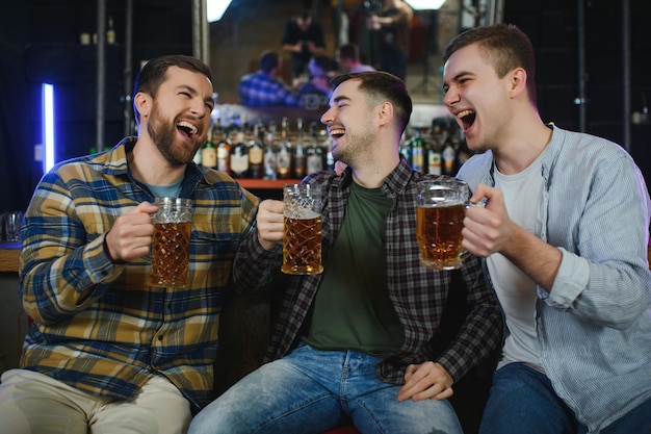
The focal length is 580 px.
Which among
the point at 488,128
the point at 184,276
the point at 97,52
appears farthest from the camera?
the point at 97,52

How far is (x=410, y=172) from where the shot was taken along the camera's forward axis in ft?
6.79

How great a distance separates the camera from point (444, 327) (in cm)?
205

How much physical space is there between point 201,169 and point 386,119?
76cm

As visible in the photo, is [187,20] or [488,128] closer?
[488,128]

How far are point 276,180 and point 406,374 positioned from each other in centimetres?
286

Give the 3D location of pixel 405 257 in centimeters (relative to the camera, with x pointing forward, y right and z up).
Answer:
(185, 25, -13)

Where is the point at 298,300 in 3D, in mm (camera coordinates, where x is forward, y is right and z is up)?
(1895, -87, -272)

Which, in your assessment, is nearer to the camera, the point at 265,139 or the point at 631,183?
the point at 631,183

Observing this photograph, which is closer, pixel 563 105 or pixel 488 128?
pixel 488 128

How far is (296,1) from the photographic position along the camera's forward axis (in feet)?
15.1

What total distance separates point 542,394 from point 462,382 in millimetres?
486

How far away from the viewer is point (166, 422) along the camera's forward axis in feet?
5.36

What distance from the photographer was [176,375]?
5.74 feet

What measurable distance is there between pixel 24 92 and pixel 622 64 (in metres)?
4.77

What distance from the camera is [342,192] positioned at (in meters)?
2.07

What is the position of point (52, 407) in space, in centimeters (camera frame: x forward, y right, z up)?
(158, -74, -52)

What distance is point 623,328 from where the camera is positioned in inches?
57.5

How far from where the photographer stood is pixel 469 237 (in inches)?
49.5

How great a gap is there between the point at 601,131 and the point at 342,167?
339 centimetres

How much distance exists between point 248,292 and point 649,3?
175 inches

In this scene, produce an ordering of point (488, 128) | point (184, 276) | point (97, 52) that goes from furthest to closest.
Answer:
point (97, 52) → point (488, 128) → point (184, 276)

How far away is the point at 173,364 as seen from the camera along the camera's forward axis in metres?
1.78
